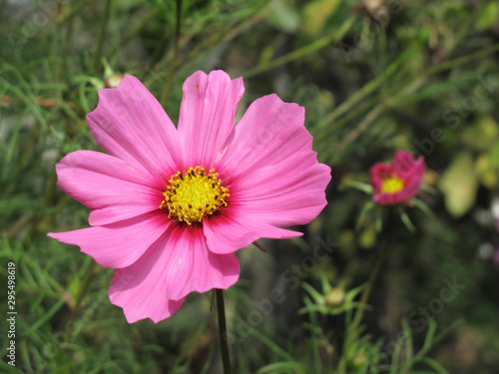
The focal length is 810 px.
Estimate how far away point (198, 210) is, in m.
0.200
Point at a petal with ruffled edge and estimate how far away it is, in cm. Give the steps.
Location: (274, 166)
Endpoints: (256, 100), (290, 224)
Size in pixels = sqrt((290 - 256)**2 + (224 - 100)**2) = 129 px
Actual size ~ 3.0 cm
Distance = focal length * actual size / size in pixels = 810 * 3.0 / 129 = 18.8 cm
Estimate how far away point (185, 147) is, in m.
0.202
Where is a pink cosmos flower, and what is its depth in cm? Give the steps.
Location: (188, 188)
Endpoints: (66, 242), (303, 129)
Size in pixels = sqrt((303 - 66)**2 + (242 - 129)**2) = 263 px
Actual size ~ 6.2 cm
Distance = focal length * actual size / size in pixels = 810 * 6.2 / 263 = 19.1 cm
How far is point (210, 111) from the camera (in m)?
0.195
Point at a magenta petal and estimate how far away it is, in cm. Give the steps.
Location: (172, 273)
Endpoints: (111, 298), (233, 254)
Size in pixels = sqrt((233 - 111)**2 + (298 - 254)**2) = 130 px
Actual size ~ 2.9 cm
Distance = focal length * actual size / size in pixels = 810 * 2.9 / 130 = 18.1 cm
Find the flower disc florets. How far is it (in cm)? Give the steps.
Location: (194, 195)
Endpoints: (160, 206), (222, 186)
Size in pixels = sqrt((222 - 160)**2 + (206 - 186)**2) = 65 px
Actual size ~ 1.6 cm
Distance = focal length * actual size / size in pixels = 810 * 1.6 / 65 = 19.9 cm
